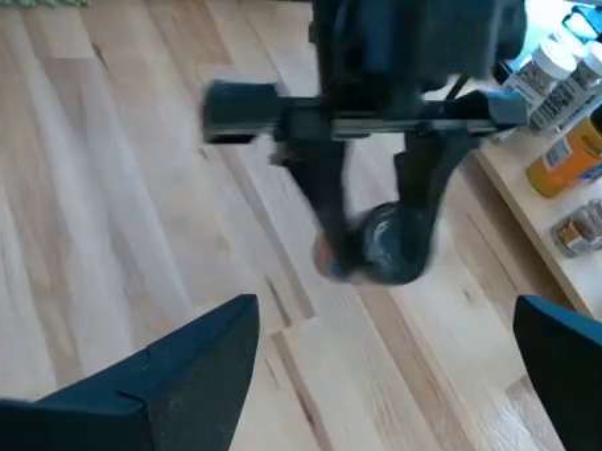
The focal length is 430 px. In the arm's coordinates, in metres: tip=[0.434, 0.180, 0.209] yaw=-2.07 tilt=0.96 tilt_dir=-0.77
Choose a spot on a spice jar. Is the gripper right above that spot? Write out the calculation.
Spice jar: at (594, 223)
Where the gripper would land: (248, 426)
Gap right in the image ≈ 0.291 m
Gap up in the image ≈ 0.184 m
Image right, in the arm's axes = (cos(yaw), sin(yaw)) = (cos(-2.07), sin(-2.07)) = (-0.479, -0.878)
Image up, in the arm's axes = (-sin(yaw), cos(yaw)) = (0.878, -0.479)
Move = gap right × image right + gap up × image up = 0.291 × (-0.479, -0.878) + 0.184 × (0.878, -0.479) = (0.022, -0.344) m
Goal = tip + move = (0.434, 0.180) + (0.022, -0.344) = (0.456, -0.164) m
Length of the move = √(0.022² + (-0.344)²) = 0.345 m
Lined up (within 0.02 m)? 0.345 ≥ 0.02, so no
